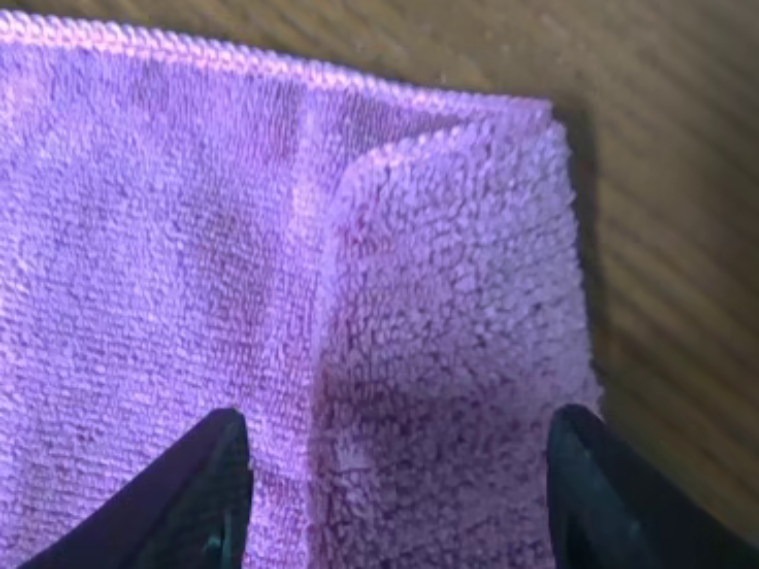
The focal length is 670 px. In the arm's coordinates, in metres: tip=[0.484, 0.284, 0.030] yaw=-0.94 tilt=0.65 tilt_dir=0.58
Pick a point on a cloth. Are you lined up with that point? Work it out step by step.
Cloth: at (141, 227)
Going straight down, the gripper lands at: (386, 451)
Gap right in the picture ≈ -0.048 m
Gap up in the picture ≈ 0.039 m
Picture right, in the arm's axes = (cos(yaw), sin(yaw)) = (cos(-0.94), sin(-0.94)) = (0.590, -0.808)
Picture up, in the arm's axes = (-sin(yaw), cos(yaw)) = (0.808, 0.590)
Move = gap right × picture right + gap up × picture up = -0.048 × (0.590, -0.808) + 0.039 × (0.808, 0.590) = (0.003, 0.062) m
New position = tip + move = (0.484, 0.284) + (0.003, 0.062) = (0.487, 0.346) m
Length of the move = √(0.003² + 0.062²) = 0.062 m
Lined up (within 0.02 m)? 0.062 ≥ 0.02, so no
